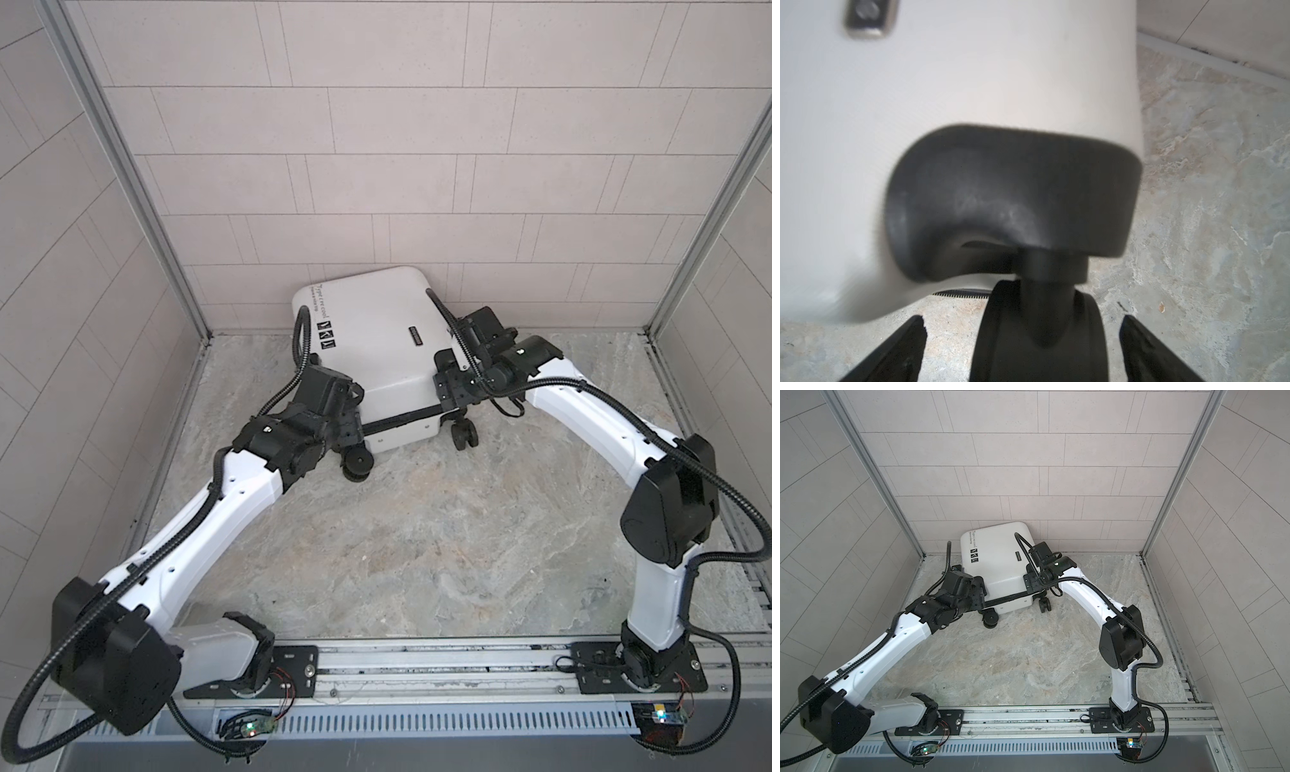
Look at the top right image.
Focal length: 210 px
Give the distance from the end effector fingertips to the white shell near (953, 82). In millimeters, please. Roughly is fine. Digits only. 91
